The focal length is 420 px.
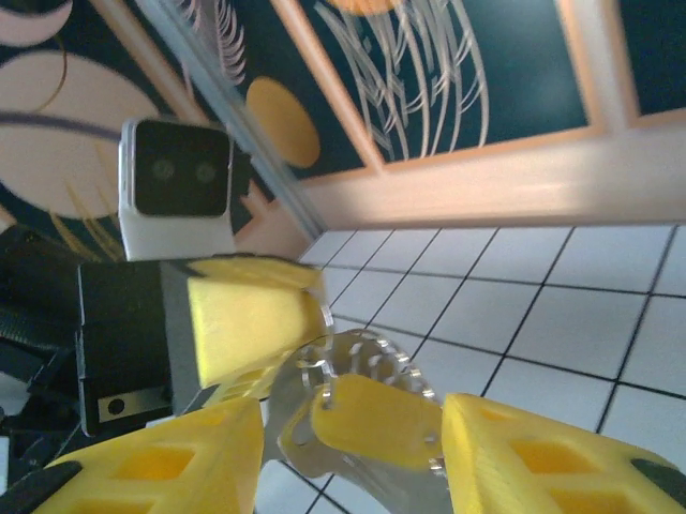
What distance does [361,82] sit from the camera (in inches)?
23.34

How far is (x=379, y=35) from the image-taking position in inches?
20.56

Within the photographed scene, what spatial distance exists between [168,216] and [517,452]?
16.3 cm

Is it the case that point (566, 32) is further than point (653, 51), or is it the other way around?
point (566, 32)

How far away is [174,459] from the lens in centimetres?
7.1

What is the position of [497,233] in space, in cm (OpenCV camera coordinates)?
(21.1, -3.7, 57.5)

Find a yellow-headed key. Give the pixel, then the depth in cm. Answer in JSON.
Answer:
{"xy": [378, 420], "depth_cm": 10.9}

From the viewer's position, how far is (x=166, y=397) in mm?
175

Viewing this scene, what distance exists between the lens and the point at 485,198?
1.965 feet

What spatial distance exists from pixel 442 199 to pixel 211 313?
571 mm

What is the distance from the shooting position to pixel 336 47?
577 millimetres

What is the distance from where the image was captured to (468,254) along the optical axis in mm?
573

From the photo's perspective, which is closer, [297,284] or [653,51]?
[297,284]

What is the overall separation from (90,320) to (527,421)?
0.155 meters

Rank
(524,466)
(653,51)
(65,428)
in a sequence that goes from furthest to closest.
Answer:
(653,51) > (65,428) > (524,466)

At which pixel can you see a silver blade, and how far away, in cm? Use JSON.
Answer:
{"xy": [292, 452], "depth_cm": 11.1}

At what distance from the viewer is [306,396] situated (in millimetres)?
114

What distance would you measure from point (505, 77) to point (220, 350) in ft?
1.512

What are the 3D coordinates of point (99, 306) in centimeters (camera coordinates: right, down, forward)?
(-9.4, 1.8, 16.2)
